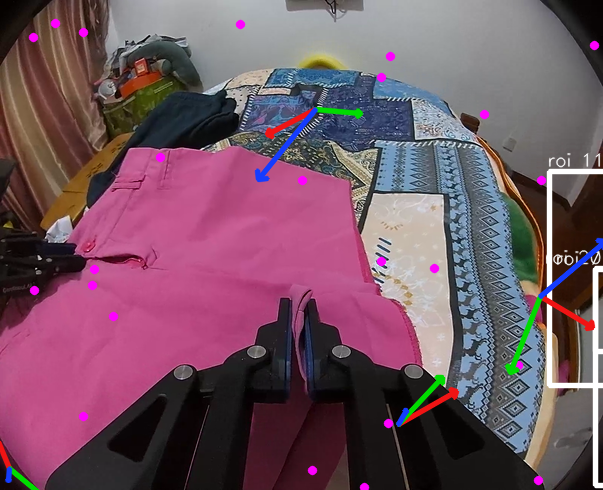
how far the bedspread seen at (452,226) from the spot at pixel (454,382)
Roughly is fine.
Roughly 165 millimeters.
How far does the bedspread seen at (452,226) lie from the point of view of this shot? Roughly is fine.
Roughly 205 millimeters.
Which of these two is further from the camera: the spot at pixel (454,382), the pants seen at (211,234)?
The pants seen at (211,234).
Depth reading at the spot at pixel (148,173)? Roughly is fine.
Roughly 238 millimeters.
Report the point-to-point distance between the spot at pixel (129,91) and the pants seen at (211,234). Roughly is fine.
Roughly 1553 millimeters.
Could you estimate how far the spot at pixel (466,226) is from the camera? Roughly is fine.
Roughly 199 millimeters.
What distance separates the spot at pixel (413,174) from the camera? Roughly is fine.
Roughly 273 millimeters.
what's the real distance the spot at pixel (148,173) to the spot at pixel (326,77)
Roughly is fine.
Roughly 541 millimeters.
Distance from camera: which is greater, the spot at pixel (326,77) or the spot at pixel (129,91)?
The spot at pixel (129,91).
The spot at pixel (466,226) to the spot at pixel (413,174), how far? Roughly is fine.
Roughly 109 millimeters.
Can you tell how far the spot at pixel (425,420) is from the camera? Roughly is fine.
Roughly 43 millimeters.
